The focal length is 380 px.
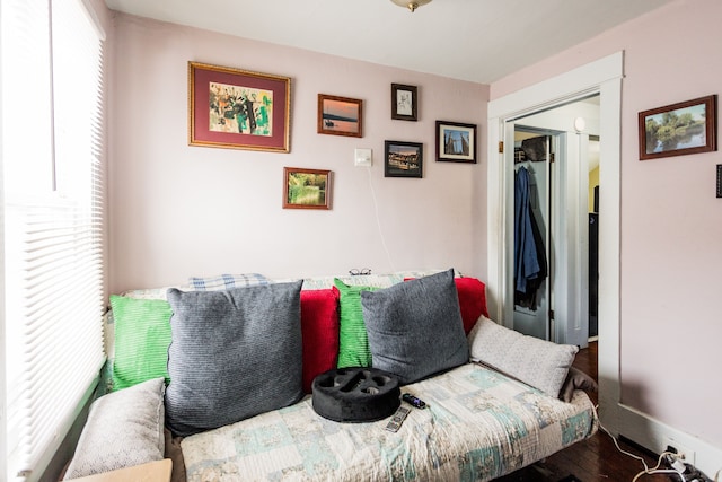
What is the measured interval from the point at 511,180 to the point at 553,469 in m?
1.96

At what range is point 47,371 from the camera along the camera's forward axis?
1.20 metres

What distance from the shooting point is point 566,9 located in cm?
194

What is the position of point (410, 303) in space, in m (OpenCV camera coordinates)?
(0.25, 0.32, 1.96)

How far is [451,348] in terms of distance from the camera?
6.64 feet

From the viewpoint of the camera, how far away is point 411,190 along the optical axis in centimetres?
274

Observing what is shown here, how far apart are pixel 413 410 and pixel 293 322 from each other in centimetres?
64

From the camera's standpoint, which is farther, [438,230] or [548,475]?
[438,230]

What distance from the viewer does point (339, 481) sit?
1.22 metres

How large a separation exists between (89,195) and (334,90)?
1.52 metres

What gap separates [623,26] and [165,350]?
2.86 meters

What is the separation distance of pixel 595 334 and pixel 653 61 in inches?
110

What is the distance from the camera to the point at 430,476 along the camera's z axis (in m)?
1.34

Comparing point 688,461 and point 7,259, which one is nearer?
point 7,259

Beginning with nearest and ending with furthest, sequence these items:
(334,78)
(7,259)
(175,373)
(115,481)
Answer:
(115,481)
(7,259)
(175,373)
(334,78)

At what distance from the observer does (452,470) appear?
1.39m

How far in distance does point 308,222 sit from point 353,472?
151cm

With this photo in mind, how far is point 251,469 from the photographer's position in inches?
48.9

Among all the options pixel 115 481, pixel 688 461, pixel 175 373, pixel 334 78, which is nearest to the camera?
pixel 115 481

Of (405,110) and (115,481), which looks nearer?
(115,481)

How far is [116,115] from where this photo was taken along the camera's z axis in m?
2.00

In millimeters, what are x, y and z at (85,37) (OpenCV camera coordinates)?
(-1145, -843, 1575)

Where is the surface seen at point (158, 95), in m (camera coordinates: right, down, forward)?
(-1.11, -0.80, 2.08)
